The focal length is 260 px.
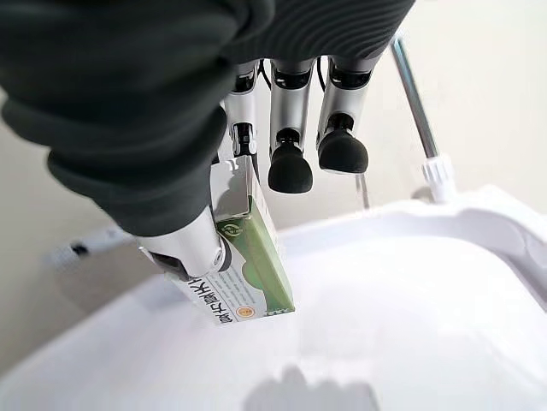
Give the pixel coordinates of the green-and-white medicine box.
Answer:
[248,273]

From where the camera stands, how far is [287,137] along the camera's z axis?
135 millimetres
